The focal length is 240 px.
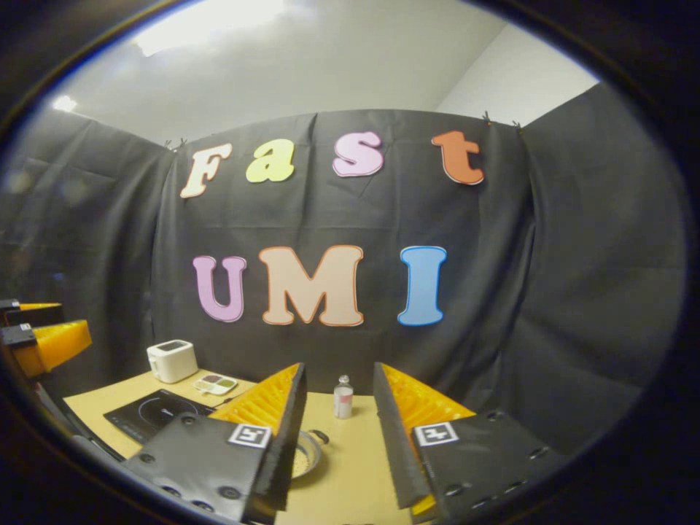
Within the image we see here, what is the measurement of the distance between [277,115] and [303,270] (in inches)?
53.28

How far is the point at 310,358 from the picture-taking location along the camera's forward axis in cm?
80.9

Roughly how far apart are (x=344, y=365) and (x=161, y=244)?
3.392ft

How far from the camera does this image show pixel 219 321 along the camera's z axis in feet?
2.71

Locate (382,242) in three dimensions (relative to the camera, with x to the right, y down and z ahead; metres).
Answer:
(0.112, -0.078, 0.795)

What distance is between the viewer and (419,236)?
78.5 cm

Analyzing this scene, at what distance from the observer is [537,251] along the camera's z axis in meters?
0.67

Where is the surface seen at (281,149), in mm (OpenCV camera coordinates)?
(-277, -537, 839)

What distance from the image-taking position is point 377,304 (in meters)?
0.79

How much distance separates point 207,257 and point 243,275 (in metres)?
0.19

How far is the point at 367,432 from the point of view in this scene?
537 millimetres

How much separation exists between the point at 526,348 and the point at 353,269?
73.7 centimetres

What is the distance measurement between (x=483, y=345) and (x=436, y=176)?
29.50 inches

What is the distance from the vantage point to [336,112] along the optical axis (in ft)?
2.71

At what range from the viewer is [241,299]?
2.689 feet

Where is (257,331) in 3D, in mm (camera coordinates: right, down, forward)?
(-356, 303, 822)

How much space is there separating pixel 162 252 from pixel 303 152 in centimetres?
82.9

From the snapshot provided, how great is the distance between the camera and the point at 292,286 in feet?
2.67
